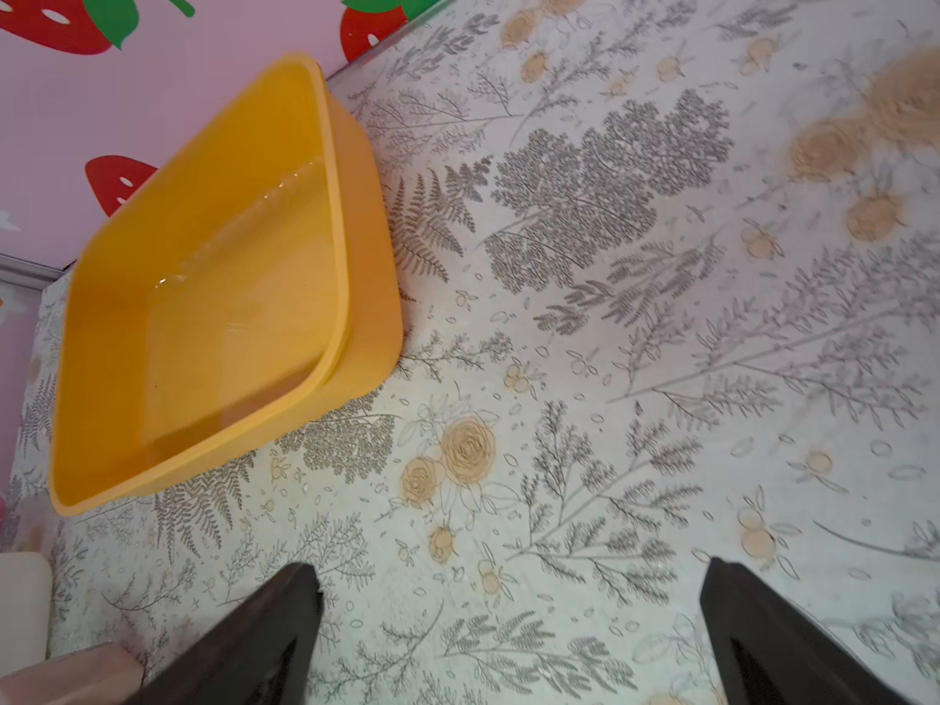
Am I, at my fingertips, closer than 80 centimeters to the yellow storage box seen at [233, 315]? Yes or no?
Yes.
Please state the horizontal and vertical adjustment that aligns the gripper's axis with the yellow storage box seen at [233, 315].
26.4 centimeters left / 5.2 centimeters down.
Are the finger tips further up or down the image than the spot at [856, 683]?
Up.
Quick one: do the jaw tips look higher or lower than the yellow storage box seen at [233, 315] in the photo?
Lower.
